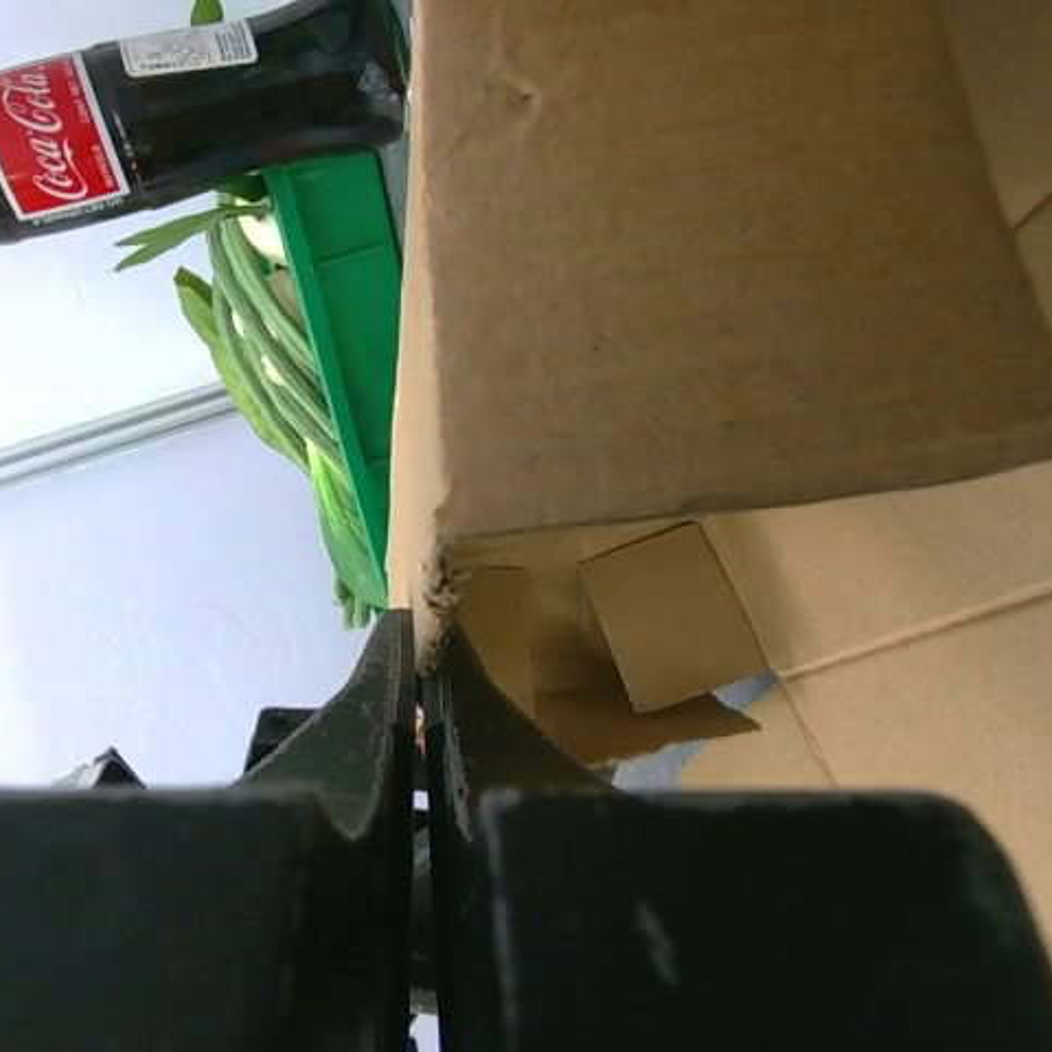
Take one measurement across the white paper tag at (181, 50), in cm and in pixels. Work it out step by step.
Real size ≈ 5.0 cm
Edge pixels: (124, 58), (252, 41)
Size in the image = sqrt((252 - 124)^2 + (58 - 41)^2) = 129 px
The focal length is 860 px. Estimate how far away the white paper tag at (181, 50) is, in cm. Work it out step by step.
Distance from the camera = focal length * real size / size in the image = 860 * 5.0 / 129 = 33.3 cm
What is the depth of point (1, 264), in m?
0.672
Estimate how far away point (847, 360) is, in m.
0.080
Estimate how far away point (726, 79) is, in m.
0.087
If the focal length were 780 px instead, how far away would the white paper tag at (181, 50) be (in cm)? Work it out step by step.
Distance from the camera = focal length * real size / size in the image = 780 * 5.0 / 129 = 30.2 cm
